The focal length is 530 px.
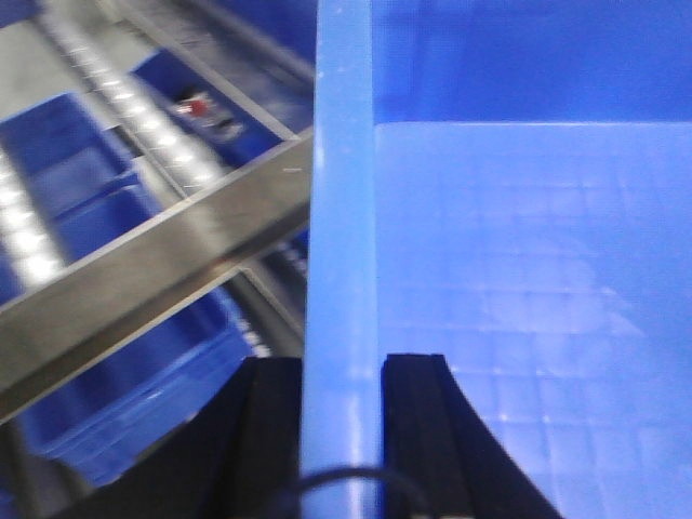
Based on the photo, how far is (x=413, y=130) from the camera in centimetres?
33.6

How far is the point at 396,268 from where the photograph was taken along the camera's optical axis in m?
0.30

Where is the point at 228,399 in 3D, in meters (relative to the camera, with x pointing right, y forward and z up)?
(-0.019, 0.100, -0.030)

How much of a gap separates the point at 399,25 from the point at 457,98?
0.06 meters

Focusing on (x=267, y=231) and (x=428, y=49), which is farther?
(x=267, y=231)

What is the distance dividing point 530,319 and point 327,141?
0.19 m

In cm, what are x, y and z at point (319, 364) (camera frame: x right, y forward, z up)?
(-0.3, 10.7, -2.6)

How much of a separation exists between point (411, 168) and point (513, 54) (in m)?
0.08

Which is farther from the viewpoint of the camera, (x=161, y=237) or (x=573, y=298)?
(x=161, y=237)

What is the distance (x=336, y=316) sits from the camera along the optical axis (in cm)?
10.1

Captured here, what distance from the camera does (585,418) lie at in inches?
9.99

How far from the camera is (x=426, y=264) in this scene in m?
0.30

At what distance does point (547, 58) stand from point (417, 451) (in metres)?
0.27

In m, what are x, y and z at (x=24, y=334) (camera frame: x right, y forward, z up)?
(-0.212, 0.376, -0.067)

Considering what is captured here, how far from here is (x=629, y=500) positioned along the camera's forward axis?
23.1cm

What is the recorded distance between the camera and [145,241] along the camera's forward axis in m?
0.39

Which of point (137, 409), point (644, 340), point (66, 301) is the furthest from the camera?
point (137, 409)

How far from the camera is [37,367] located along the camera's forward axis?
1.320ft

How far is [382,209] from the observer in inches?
12.45

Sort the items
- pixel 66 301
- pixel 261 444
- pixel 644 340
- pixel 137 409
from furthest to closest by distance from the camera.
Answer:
pixel 137 409 > pixel 66 301 > pixel 644 340 > pixel 261 444

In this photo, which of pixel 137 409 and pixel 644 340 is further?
pixel 137 409

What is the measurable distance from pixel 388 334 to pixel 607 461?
0.11 m
